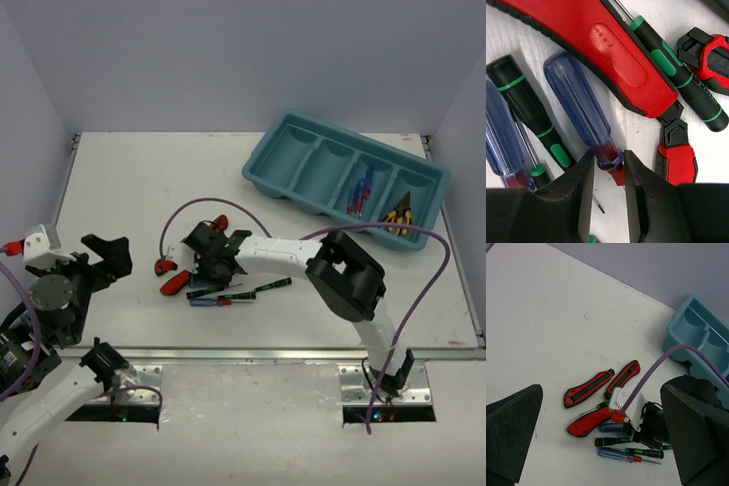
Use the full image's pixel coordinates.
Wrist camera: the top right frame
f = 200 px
Operator: Looking at the picture, what's the actual width of the blue-and-red screwdriver at (578, 106)?
Robot: 20 mm
Operator: Report the longest visible dimension of the blue-and-red screwdriver at (578, 106).
Robot: 84 mm
